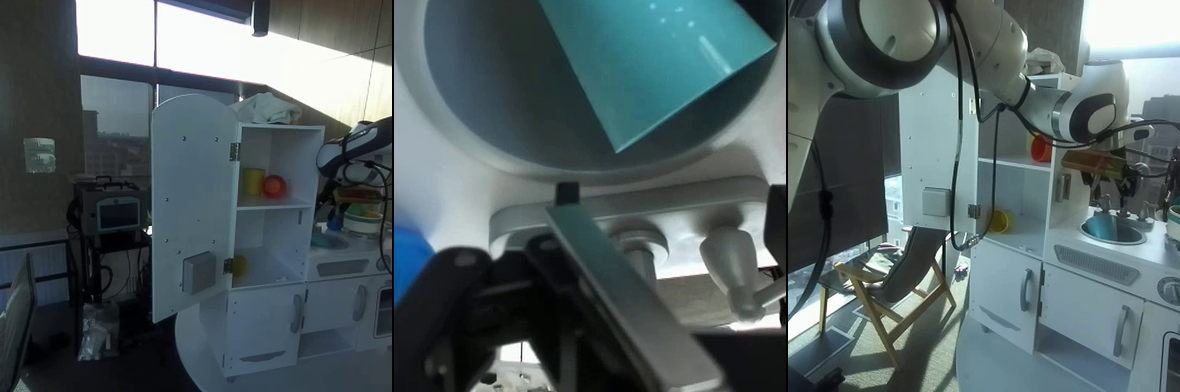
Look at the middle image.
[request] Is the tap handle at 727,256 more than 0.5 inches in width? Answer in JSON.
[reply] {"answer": true}
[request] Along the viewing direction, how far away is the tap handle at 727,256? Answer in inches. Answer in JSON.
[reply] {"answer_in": 10.5}
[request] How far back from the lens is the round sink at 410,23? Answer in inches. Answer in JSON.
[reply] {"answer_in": 7.6}
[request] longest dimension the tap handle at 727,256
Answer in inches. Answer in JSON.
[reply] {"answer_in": 1.9}
